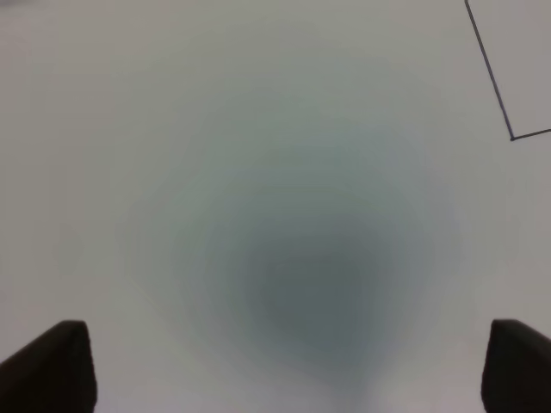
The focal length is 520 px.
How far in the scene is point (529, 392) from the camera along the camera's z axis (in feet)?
0.339

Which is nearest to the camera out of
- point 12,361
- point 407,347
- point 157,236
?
point 12,361

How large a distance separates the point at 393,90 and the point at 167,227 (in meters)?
0.229

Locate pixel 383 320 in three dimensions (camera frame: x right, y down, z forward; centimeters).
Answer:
(8.1, 8.7, 41.3)

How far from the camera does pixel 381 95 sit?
45.6 cm

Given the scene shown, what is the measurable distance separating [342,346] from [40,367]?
33.8 cm

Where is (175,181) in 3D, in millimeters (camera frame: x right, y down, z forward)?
(-93, -25, 463)

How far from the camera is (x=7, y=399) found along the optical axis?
3.44 inches

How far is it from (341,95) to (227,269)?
18.1cm

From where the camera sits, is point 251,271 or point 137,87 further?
point 137,87

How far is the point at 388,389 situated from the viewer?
1.312ft

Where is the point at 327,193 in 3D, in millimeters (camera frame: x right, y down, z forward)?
(40, -14, 443)

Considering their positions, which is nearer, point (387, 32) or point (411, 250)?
point (411, 250)

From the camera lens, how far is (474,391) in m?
0.393

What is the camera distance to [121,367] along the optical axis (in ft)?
1.410

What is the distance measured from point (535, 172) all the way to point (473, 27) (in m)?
0.138

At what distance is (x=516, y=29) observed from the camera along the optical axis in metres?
0.453

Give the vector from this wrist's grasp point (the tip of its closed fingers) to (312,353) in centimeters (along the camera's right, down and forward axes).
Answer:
(2.2, 8.3, 29.0)

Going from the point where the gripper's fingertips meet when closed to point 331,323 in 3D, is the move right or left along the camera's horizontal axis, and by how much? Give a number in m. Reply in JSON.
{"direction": "right", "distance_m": 0.038}

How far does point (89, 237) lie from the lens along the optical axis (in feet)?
1.509

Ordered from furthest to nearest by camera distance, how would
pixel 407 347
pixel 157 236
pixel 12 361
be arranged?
pixel 157 236 > pixel 407 347 > pixel 12 361

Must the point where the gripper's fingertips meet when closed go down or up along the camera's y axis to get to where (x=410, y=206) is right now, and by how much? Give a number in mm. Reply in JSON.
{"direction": "up", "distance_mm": 32}

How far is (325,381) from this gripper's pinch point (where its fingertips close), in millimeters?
303

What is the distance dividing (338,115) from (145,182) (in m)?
0.182

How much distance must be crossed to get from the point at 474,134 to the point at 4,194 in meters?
0.418

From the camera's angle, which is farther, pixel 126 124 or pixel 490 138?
pixel 126 124

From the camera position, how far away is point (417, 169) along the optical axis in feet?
1.437
